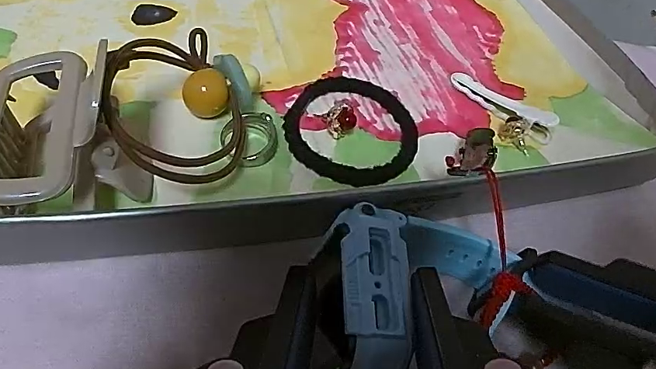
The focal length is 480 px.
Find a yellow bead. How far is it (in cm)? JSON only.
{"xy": [203, 93], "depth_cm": 16.4}
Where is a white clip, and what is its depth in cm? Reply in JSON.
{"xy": [502, 101], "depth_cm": 22.3}
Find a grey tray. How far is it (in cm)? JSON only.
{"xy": [98, 233], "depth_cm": 11.2}
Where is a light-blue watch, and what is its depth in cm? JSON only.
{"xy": [374, 303], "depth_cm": 10.7}
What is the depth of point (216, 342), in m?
0.124
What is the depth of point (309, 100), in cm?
19.2
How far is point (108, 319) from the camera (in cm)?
11.9
